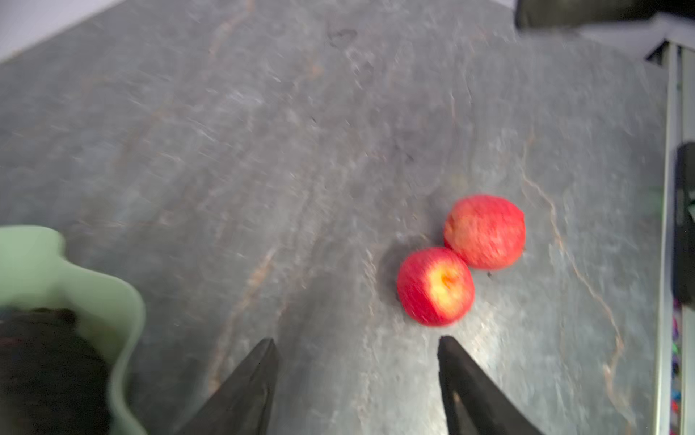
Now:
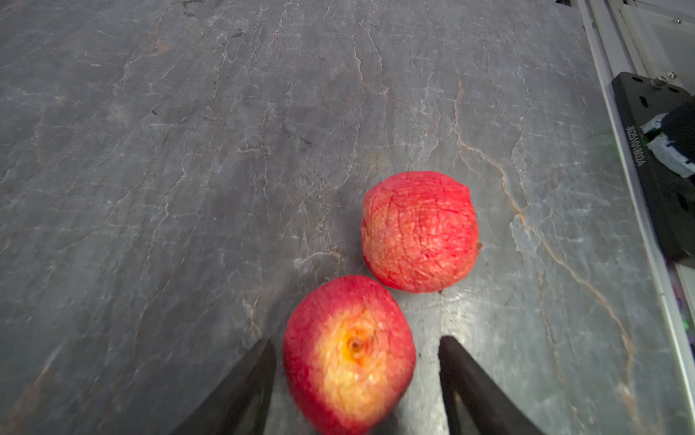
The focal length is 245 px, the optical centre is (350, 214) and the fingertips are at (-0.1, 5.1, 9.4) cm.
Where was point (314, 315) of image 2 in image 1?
[424, 260]
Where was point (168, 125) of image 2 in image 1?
[322, 129]
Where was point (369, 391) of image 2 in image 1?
[452, 301]
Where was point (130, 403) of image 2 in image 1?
[309, 286]
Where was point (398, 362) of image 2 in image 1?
[467, 293]
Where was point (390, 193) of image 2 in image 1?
[473, 204]
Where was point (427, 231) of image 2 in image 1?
[494, 233]
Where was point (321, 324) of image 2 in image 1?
[430, 264]
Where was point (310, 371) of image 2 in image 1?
[423, 284]
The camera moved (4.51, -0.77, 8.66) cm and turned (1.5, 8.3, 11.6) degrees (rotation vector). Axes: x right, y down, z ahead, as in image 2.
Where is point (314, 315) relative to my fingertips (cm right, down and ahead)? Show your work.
Same point in image 1: (424, 260)
Lens distortion: small
Corrected for the turn = (424, 260) rotated by (-1.5, -8.3, -11.6) degrees = (395, 253)
Parallax in x = 395 − 314 = 81 px
Pixels from centre = 395 − 350 = 45 px
Depth = (focal length × move right − pixels from centre × move ahead) / parallax = (245 × 4.51 − 45 × 8.66) / 81 = (1104.95 − 389.7) / 81 = 715.25 / 81 = 8.8 cm
Right of the camera ≈ -1.3 cm
Down from the camera ≈ 3.4 cm
Offset = (right, down, depth) − fingertips = (-1.3, 3.4, 8.8) − (-0.1, 5.1, 9.4) = (-1.2, -1.7, -0.6) cm
Between the fingers? maybe
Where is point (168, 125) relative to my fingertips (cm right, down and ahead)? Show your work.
Same point in image 1: (322, 129)
Lens distortion: small
Corrected for the turn = (322, 129) rotated by (-1.5, -8.3, -11.6) degrees = (269, 145)
Parallax in x = 269 − 168 = 101 px
Pixels from centre = 269 − 350 = -81 px
Depth = (focal length × move right − pixels from centre × move ahead) / parallax = (245 × 4.51 − (-81) × 8.66) / 101 = (1104.95 − (-701.46)) / 101 = 1806.41 / 101 = 17.9 cm
Right of the camera ≈ -13.4 cm
Down from the camera ≈ -6.1 cm
Offset = (right, down, depth) − fingertips = (-13.4, -6.1, 17.9) − (-0.1, 5.1, 9.4) = (-13.3, -11.2, 8.5) cm
Between the fingers? no
